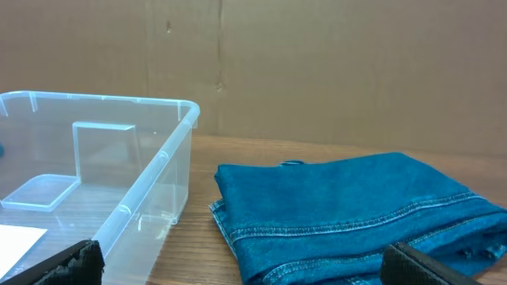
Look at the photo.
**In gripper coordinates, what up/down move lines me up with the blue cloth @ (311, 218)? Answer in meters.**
0.132 m down

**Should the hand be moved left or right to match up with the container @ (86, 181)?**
left

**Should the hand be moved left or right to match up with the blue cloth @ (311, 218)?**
right

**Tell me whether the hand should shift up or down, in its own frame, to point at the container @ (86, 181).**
down

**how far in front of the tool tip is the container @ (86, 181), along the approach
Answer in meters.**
about 0.316 m

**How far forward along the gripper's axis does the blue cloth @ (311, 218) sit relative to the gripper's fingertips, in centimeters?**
about 19.1 cm

